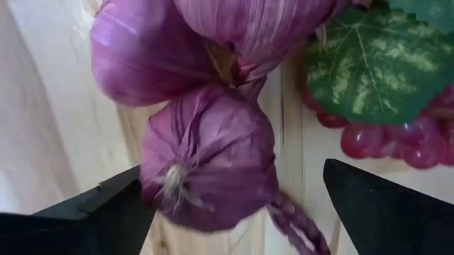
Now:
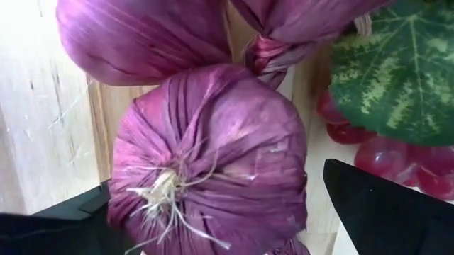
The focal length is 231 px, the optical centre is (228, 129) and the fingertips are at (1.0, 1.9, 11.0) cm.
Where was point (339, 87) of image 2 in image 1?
[314, 83]
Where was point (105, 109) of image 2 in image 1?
[131, 123]
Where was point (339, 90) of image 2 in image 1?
[314, 85]
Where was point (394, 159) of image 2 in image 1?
[372, 138]
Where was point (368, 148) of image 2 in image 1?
[350, 130]
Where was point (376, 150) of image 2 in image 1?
[356, 131]
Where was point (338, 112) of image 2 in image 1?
[318, 103]
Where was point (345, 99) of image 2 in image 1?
[320, 93]
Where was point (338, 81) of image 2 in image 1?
[312, 78]
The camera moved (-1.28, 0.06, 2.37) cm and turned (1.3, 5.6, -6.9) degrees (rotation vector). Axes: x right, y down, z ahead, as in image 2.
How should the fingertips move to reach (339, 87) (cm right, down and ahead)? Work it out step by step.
Same point in image 1: (314, 83)
Lens distortion: small
Without the rotation = (314, 83) rotated by (-1.3, -5.6, 6.9) degrees = (293, 99)
Disparity in x = 293 - 339 = -46 px
Pixels from centre = 293 - 228 = 65 px
Depth = (focal length * move right - pixels from centre * move ahead) / disparity = (231 * (-1.28) - 65 * 2.37) / (-46) = (-295.68 - 154.05) / (-46) = -449.73 / (-46) = 9.8 cm
Right of the camera = (x - centre x) * depth / focal length = (339 - 228) * 9.8 / 231 = 4.7 cm
Down from the camera = (y - centre y) * depth / focal length = (87 - 129) * 9.8 / 231 = -1.8 cm
Offset = (right, down, depth) - fingertips = (4.7, -1.8, 9.8) - (1.0, 1.9, 11.0) = (3.7, -3.7, -1.2) cm
Would the fingertips close on that exact spot? no
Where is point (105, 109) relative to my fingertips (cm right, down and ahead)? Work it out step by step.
Same point in image 1: (131, 123)
Lens distortion: small
Without the rotation = (131, 123) rotated by (-1.3, -5.6, 6.9) degrees = (105, 115)
Disparity in y = 115 - 109 = 6 px, too small to triangulate
Depth ~ 9.7 cm
Right of the camera = (x - centre x) * depth / focal length = (105 - 228) * 9.7 / 231 = -5.2 cm
Down from the camera = (y - centre y) * depth / focal length = (109 - 129) * 9.7 / 231 = -0.8 cm
Offset = (right, down, depth) - fingertips = (-5.2, -0.8, 9.7) - (1.0, 1.9, 11.0) = (-6.2, -2.7, -1.3) cm
Would the fingertips close on that exact spot? no
